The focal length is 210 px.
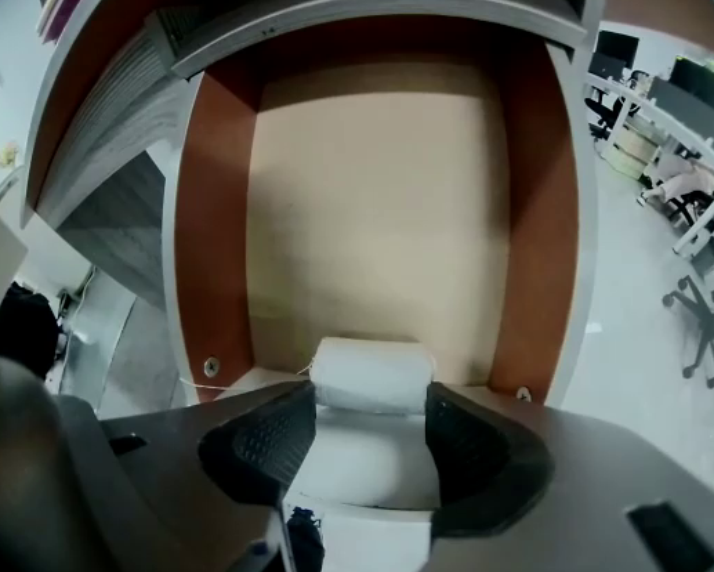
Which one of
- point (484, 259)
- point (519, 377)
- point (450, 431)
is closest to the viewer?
point (450, 431)

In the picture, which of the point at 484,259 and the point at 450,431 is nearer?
the point at 450,431

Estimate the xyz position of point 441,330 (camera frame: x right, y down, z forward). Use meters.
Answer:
(0.053, 0.029, 0.125)

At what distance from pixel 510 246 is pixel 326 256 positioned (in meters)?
0.12

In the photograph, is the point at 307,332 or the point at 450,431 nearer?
the point at 450,431

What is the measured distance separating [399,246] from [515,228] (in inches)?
2.80

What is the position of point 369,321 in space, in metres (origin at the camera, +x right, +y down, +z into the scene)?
(0.008, 0.023, 0.132)

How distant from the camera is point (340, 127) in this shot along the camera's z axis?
0.12 m

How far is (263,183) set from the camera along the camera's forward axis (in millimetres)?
132

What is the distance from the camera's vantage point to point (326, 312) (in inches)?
5.49

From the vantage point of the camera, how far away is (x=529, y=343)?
9.0 centimetres

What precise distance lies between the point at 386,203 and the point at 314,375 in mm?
105

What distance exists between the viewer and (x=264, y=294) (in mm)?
138

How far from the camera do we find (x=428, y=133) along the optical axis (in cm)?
10.7

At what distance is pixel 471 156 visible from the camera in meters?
0.10

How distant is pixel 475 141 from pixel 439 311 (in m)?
0.11

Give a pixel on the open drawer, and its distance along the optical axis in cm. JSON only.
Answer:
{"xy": [379, 198], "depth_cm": 12.0}

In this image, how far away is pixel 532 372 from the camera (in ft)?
0.28
